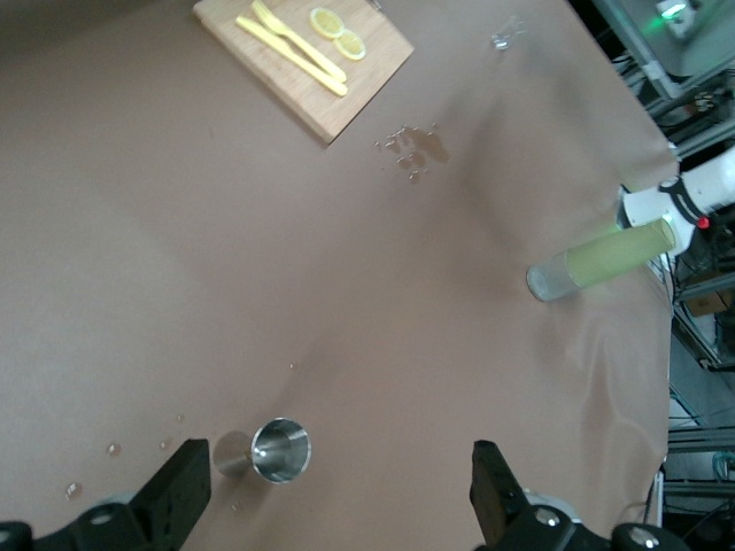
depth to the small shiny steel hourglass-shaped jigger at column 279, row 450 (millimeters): 435
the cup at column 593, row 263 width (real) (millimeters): 64
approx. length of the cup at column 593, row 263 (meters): 0.235
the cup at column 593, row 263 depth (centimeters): 70.8
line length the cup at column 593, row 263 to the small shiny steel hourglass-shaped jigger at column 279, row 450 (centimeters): 55.7
